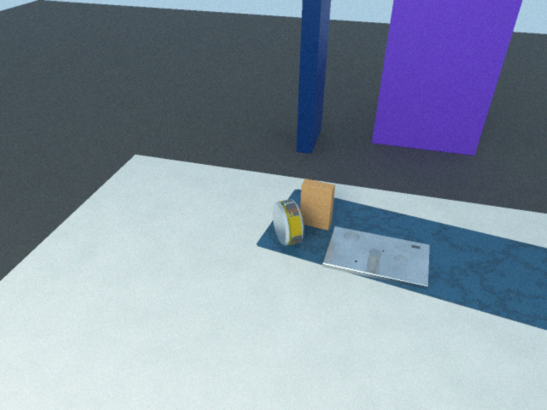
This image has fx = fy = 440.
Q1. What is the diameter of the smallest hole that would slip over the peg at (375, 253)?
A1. 0.022 metres.

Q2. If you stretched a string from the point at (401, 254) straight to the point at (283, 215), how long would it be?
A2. 0.231 metres.

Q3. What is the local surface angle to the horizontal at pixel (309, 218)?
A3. 90 degrees.

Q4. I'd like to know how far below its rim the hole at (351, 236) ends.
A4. 0.005 metres.

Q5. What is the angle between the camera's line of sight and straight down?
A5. 54 degrees.

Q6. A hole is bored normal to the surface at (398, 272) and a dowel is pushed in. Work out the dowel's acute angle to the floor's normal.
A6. 0 degrees.

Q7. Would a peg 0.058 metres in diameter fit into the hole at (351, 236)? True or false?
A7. False.

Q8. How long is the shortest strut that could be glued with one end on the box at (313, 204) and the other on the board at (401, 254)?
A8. 0.011 metres.

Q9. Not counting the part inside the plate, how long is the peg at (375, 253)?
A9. 0.031 metres.

